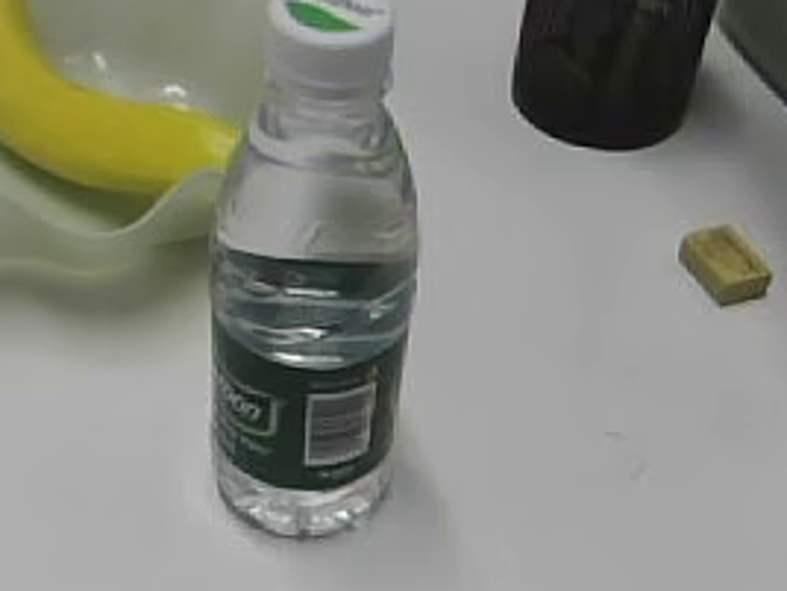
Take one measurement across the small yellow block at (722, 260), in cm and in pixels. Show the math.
True span: about 3.6 cm
Endpoints: (697, 230), (754, 298)
Apparent span = sqrt((754 - 697)^2 + (298 - 230)^2) = 89 px
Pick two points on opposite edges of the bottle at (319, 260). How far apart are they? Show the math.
True span: about 5.5 cm
Endpoints: (212, 260), (415, 260)
Apparent span = 415 - 212 = 203 px
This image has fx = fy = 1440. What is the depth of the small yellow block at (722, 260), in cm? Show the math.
Distance = focal length * true span / apparent span = 1440 * 3.6 / 89 = 58.2 cm
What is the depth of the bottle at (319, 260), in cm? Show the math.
Distance = focal length * true span / apparent span = 1440 * 5.5 / 203 = 39.0 cm
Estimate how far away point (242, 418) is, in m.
0.424
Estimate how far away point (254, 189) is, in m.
0.376
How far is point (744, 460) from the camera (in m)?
0.498
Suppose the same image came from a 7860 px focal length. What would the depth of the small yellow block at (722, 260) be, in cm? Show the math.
Distance = focal length * true span / apparent span = 7860 * 3.6 / 89 = 317.9 cm
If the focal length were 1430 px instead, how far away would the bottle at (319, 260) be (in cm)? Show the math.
Distance = focal length * true span / apparent span = 1430 * 5.5 / 203 = 38.7 cm
